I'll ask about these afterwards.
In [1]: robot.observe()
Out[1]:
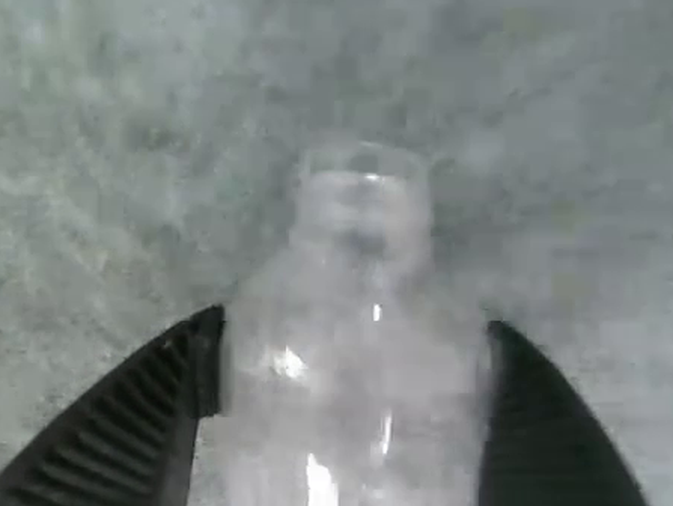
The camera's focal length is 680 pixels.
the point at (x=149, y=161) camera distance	11.6 centimetres
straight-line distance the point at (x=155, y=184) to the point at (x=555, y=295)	7.5 centimetres
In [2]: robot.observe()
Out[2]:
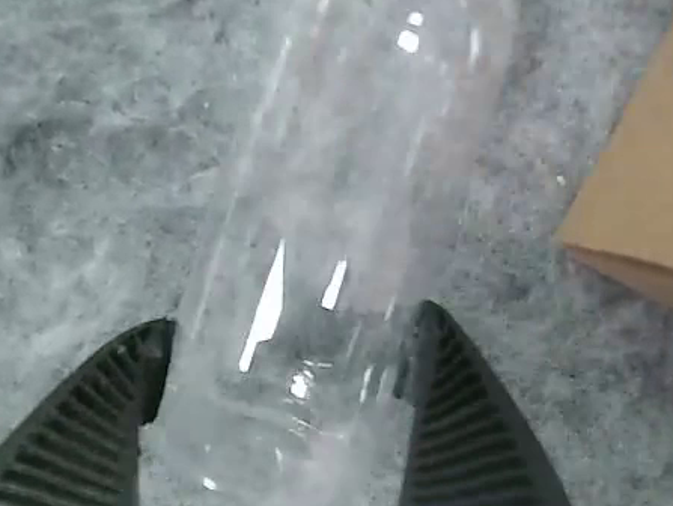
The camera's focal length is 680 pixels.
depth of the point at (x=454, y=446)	9.7 centimetres
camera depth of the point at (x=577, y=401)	13.8 centimetres
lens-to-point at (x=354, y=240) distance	13.1 centimetres
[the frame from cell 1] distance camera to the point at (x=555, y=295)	12.8 centimetres
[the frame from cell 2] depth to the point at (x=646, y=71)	13.2 centimetres
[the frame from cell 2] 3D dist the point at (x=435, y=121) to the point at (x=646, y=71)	4.0 centimetres
